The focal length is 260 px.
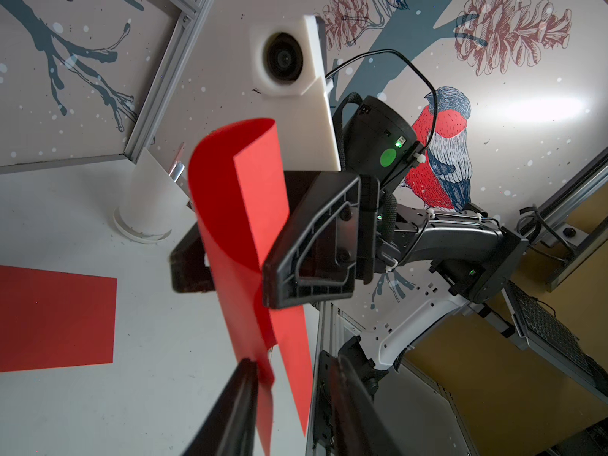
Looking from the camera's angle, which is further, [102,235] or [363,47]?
[363,47]

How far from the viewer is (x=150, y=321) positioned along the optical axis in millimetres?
429

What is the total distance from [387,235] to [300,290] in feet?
0.621

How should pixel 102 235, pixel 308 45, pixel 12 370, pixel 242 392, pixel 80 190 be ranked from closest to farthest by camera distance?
1. pixel 242 392
2. pixel 308 45
3. pixel 12 370
4. pixel 102 235
5. pixel 80 190

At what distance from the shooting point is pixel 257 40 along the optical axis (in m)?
0.129

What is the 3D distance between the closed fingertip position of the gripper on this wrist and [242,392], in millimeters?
26

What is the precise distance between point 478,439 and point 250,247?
53.26 inches

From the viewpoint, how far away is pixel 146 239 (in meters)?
0.533

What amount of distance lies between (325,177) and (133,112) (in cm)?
84.4

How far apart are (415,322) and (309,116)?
422 mm

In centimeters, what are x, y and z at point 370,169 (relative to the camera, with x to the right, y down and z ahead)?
(5.6, -4.7, 22.0)

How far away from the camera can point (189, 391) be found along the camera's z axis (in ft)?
1.282

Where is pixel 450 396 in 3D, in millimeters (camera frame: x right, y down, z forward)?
(511, 552, 922)

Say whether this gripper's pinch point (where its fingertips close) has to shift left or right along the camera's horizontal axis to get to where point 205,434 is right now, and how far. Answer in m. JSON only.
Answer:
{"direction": "left", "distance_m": 0.021}

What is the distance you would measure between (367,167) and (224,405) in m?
0.192

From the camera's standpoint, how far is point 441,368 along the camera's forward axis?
0.926 meters

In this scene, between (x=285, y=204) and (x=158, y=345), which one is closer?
(x=285, y=204)

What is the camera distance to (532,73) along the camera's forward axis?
609 mm

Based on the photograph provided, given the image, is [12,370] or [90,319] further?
[90,319]

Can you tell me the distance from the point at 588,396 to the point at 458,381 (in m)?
0.389

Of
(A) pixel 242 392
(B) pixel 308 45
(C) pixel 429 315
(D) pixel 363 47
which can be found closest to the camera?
(A) pixel 242 392

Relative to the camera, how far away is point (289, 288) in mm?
83

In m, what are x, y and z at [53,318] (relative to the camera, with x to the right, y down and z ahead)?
(-0.346, 0.117, 0.344)

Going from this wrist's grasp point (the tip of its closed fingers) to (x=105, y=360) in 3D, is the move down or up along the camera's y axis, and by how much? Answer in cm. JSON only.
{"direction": "down", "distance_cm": 12.3}

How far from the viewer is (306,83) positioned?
0.135 m

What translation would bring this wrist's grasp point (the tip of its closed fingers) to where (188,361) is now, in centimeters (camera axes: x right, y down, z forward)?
(-18.9, 15.8, 32.5)

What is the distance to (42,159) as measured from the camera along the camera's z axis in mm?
552
